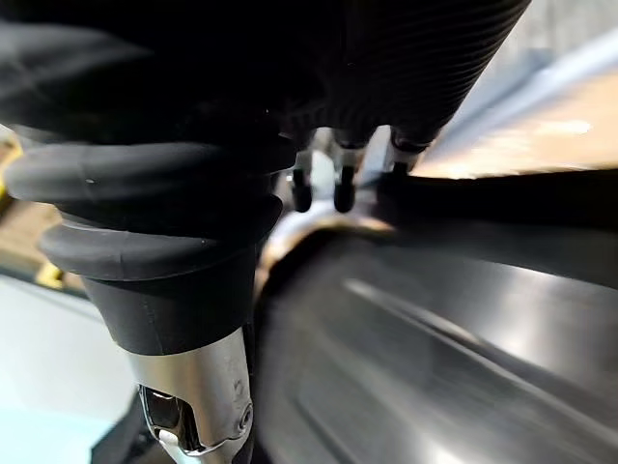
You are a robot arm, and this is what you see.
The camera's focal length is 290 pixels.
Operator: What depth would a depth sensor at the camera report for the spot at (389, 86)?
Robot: Approximately 2.9 inches
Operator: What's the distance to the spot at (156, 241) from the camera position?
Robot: Approximately 2.3 inches
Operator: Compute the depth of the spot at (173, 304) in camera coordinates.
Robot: Approximately 2.7 inches
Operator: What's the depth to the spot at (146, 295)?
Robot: Approximately 2.6 inches
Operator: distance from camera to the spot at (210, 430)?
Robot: Approximately 3.5 inches
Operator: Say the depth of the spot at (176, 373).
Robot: Approximately 3.1 inches
